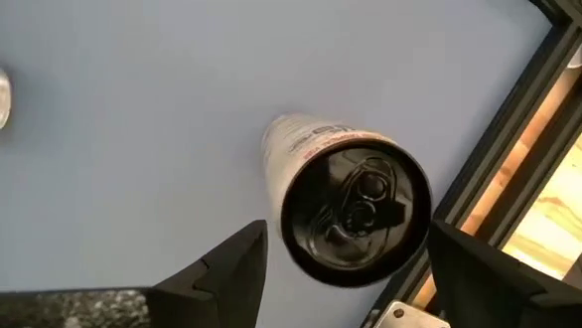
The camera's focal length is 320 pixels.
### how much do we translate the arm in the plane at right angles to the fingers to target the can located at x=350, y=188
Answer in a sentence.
Aiming the tool tip at the can located at x=350, y=188 without moving forward requires 0.002 m to the left and 0.017 m up.

